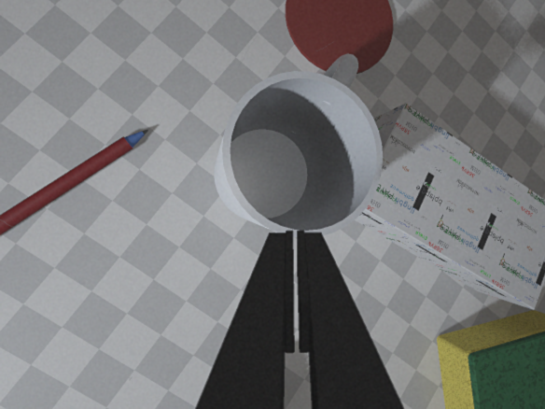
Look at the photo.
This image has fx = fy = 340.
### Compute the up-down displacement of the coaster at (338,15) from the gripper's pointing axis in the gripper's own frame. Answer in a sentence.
The coaster at (338,15) is 75 mm up.

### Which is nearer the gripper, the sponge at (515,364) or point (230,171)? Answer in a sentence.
Point (230,171) is nearer.

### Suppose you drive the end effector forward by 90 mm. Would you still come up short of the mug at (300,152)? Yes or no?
Yes

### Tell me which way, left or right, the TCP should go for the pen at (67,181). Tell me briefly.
Left, no doubt.

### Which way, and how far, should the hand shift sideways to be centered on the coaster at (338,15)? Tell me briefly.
From here, 36 mm right.

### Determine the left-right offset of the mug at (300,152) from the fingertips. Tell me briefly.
Roughly 6 mm right for the mug at (300,152).

